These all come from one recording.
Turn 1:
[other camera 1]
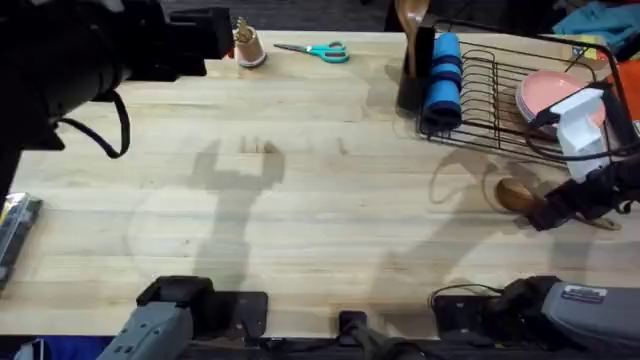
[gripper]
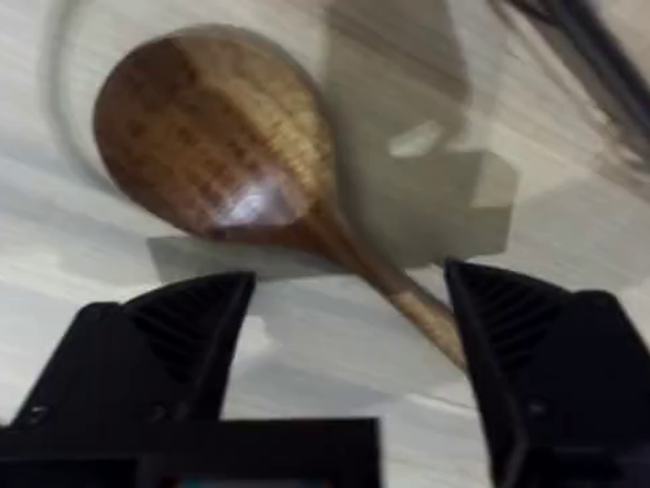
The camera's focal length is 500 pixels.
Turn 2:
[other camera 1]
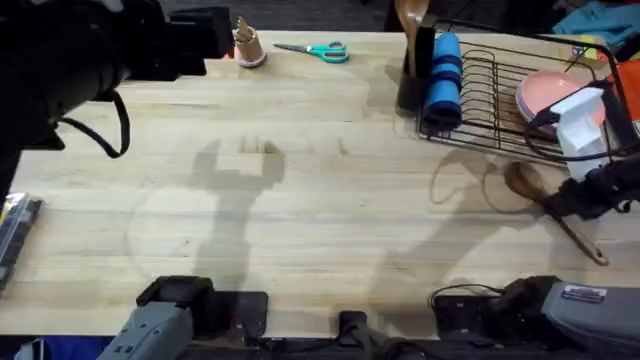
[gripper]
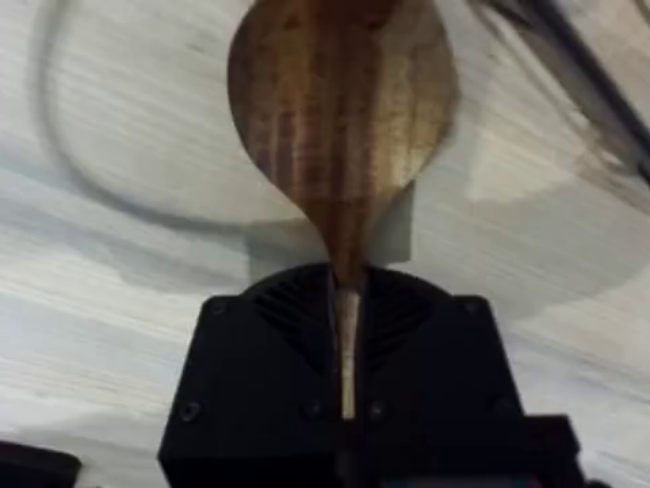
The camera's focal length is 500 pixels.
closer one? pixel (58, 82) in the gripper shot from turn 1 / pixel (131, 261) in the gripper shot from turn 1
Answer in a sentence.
Pixel (58, 82) in the gripper shot from turn 1 is closer.

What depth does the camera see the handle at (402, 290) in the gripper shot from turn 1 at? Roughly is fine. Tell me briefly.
Around 8 inches.

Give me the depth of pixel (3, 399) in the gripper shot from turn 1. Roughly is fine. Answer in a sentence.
Its depth is about 9 inches.

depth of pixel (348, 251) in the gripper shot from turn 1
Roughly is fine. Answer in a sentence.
It's about 8 inches away.

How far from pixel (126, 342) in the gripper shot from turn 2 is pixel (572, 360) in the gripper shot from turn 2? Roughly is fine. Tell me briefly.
approx 9 inches

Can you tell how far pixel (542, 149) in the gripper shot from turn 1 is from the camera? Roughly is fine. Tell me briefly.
7 inches from the camera.

